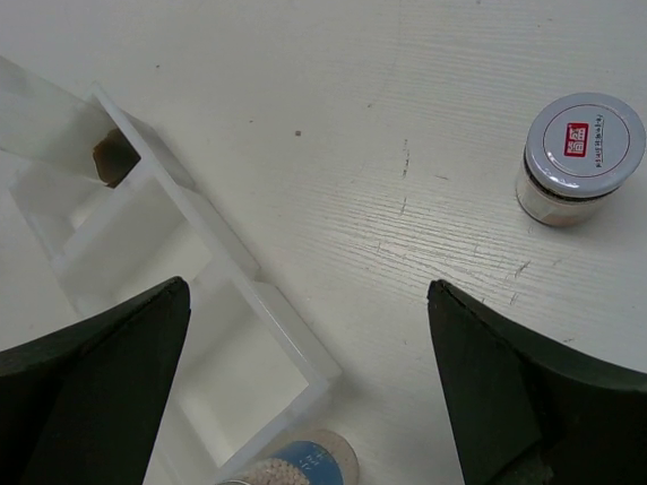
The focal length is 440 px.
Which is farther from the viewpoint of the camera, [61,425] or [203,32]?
[203,32]

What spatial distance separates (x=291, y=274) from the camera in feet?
1.328

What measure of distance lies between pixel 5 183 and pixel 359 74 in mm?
473

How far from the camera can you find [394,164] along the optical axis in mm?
389

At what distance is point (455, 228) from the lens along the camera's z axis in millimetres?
362

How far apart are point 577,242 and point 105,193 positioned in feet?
1.545

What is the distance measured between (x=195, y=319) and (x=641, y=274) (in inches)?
13.17

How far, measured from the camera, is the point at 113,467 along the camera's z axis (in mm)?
98

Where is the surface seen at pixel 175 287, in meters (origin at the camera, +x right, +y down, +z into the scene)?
(-0.046, 0.014, 0.138)

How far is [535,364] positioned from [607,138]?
22.6cm

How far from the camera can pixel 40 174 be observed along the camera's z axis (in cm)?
45.0

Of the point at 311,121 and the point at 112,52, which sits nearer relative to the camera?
the point at 311,121

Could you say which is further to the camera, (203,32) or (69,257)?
(203,32)

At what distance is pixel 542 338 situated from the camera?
0.306 feet

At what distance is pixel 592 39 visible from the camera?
350 millimetres

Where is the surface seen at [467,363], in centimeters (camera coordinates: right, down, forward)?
(3.5, 3.0, 10.8)

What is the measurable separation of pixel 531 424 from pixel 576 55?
0.372 metres

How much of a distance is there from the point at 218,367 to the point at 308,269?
0.124 metres

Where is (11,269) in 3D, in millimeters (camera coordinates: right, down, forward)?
(-376, 33, 531)

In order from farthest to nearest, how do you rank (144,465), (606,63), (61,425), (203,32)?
1. (203,32)
2. (606,63)
3. (144,465)
4. (61,425)

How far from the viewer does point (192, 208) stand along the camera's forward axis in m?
0.362

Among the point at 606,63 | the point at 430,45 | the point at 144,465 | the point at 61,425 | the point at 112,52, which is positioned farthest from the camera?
the point at 112,52

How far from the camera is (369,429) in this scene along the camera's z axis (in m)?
0.357
